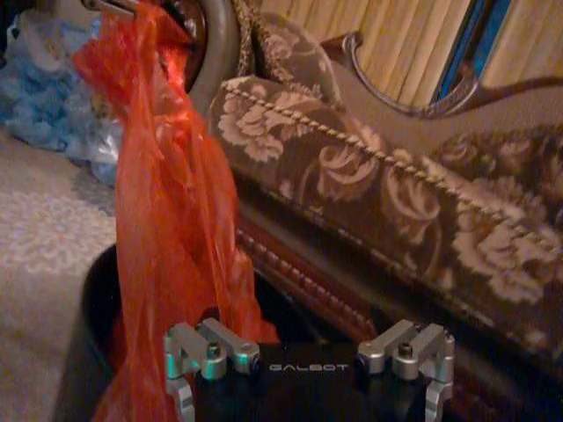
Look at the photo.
So how far away from us is the spot at pixel (293, 170) in this picture?
=> 70.8 centimeters
Which one is more distant from the lens: the spot at pixel (58, 308) or the spot at pixel (266, 265)?
=> the spot at pixel (266, 265)
How far are the spot at pixel (58, 308) and the spot at pixel (293, 170) from each other?
=> 52.3 centimeters
Depth-wise, which is further back, the spot at pixel (418, 76) or the spot at pixel (61, 352)?
=> the spot at pixel (418, 76)
Work out how far the spot at pixel (9, 174) is from the camera's viewpoint.
=> 78.7 centimeters
Looking at this photo, what's the depth of the spot at pixel (296, 103)?
=> 73.5 centimeters
